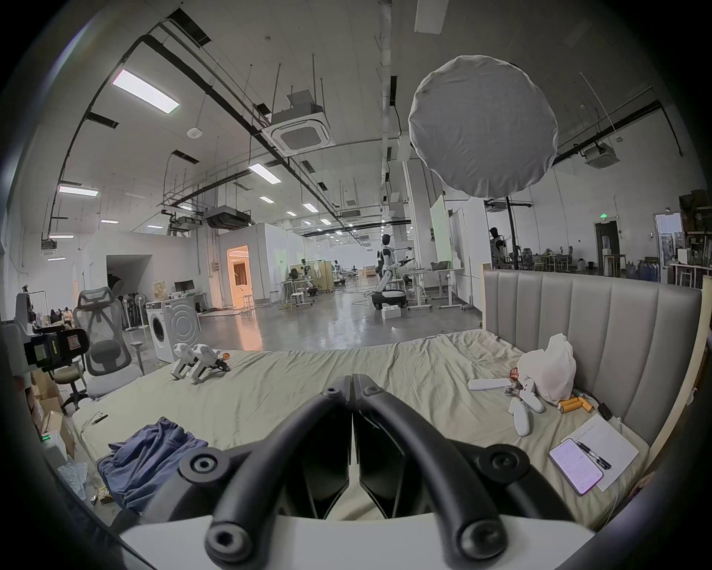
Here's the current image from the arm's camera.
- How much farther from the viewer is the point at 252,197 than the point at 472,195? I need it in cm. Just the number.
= 613
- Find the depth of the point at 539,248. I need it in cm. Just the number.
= 672
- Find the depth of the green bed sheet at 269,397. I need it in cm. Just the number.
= 69
